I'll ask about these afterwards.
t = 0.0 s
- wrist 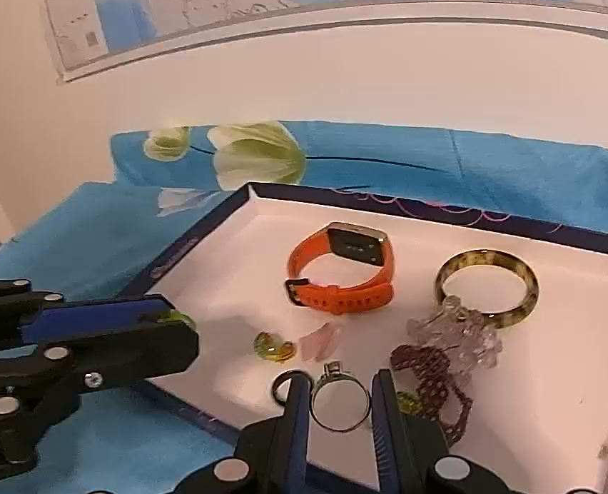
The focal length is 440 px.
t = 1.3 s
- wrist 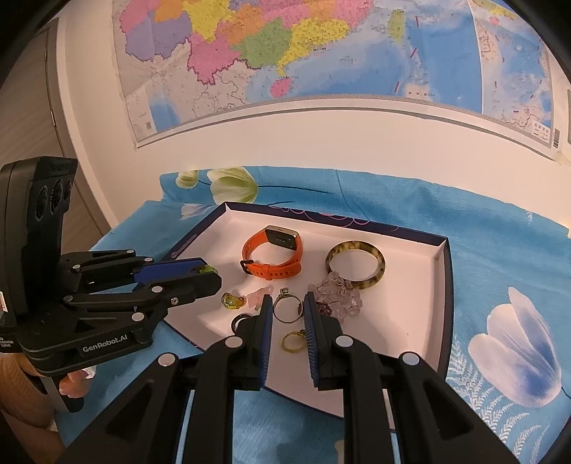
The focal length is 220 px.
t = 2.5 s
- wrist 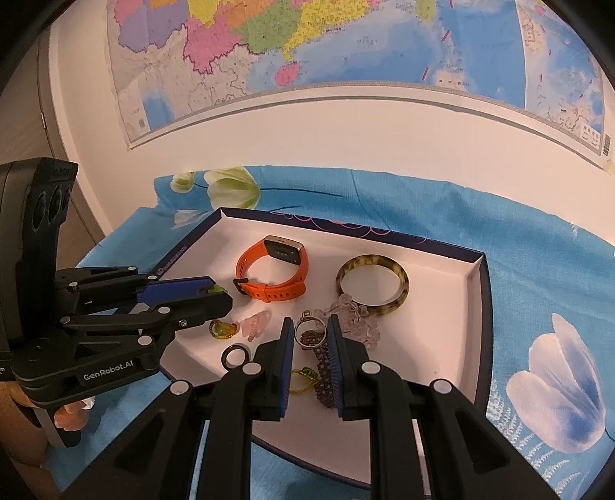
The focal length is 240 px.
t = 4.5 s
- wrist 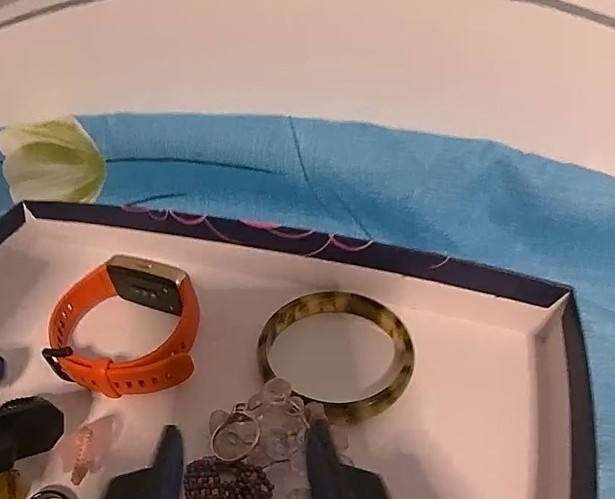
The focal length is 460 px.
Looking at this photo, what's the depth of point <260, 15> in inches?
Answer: About 9.6 inches
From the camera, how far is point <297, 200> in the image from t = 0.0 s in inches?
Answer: About 13.4 inches
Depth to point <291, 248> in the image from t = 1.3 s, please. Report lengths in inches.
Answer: About 9.9 inches
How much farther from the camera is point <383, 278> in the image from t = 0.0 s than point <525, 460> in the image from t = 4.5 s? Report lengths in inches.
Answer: 4.3 inches
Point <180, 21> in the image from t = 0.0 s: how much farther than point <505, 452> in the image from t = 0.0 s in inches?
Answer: About 10.3 inches
